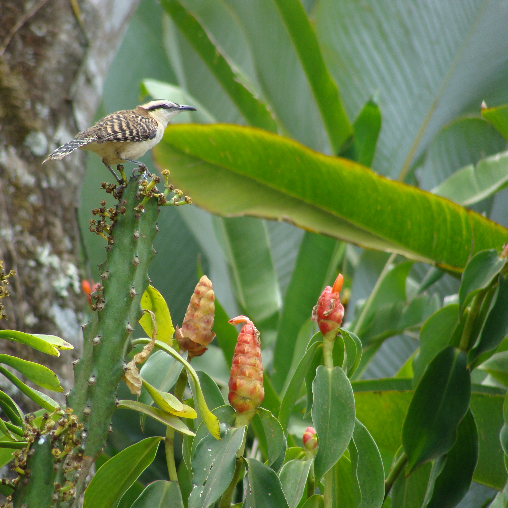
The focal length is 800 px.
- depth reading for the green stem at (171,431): 87.1 centimetres
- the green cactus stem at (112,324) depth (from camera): 81.7 centimetres
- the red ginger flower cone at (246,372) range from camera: 83.8 centimetres
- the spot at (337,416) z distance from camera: 83.8 centimetres
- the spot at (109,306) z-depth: 81.7 centimetres
